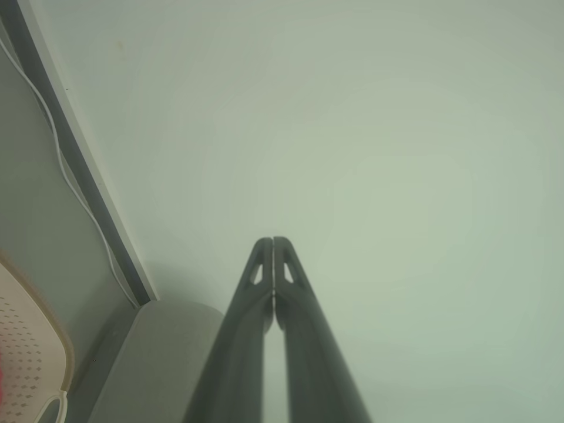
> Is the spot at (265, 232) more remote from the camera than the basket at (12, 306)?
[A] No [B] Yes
B
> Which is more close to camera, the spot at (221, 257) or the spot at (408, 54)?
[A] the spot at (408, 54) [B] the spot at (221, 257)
A
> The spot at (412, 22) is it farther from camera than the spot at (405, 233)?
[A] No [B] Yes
A
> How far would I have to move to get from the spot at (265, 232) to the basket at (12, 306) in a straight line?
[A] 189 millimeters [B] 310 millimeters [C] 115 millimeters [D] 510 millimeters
D
